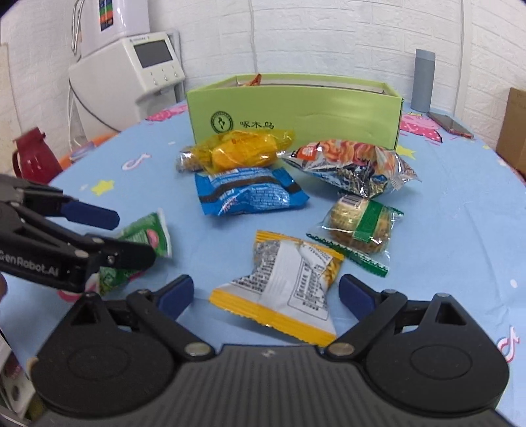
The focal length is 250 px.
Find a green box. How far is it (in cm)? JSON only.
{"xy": [320, 107], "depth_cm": 26.5}
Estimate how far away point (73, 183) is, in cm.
31.8
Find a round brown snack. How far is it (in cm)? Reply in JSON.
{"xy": [346, 215], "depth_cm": 18.6}
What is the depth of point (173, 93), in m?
0.809
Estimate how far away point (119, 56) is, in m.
0.542
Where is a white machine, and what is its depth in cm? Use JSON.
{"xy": [125, 77], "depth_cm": 59.2}
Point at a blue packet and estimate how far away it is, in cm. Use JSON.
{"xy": [251, 190], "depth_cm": 21.2}
